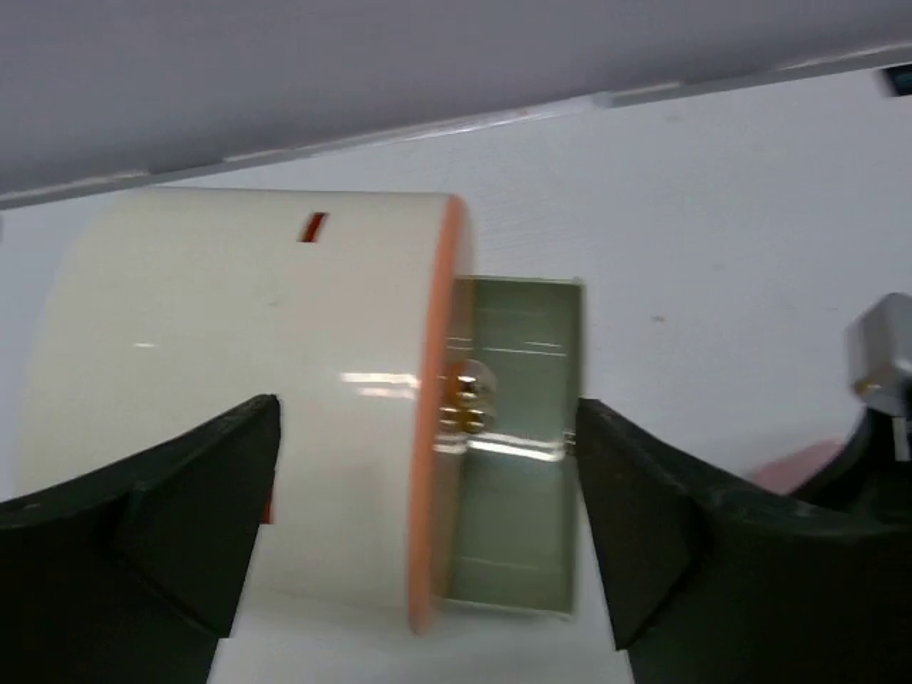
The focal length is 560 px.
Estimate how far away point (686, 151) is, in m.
0.519
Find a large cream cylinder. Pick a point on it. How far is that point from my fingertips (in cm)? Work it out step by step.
Where the fingertips would meet: at (425, 410), depth ≈ 14.9 cm
Large cream cylinder: at (201, 299), depth ≈ 23.2 cm
Forward = object depth − fingertip depth = 23.2 − 14.9 = 8.3 cm
Right of the fingertips ≈ -9.6 cm
Down from the fingertips ≈ -3.6 cm
Distance = √(forward² + right² + down²) = √(8.3² + (-9.6)² + (-3.6)²) = 13.2 cm
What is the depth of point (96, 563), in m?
0.073
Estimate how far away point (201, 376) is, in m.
0.217
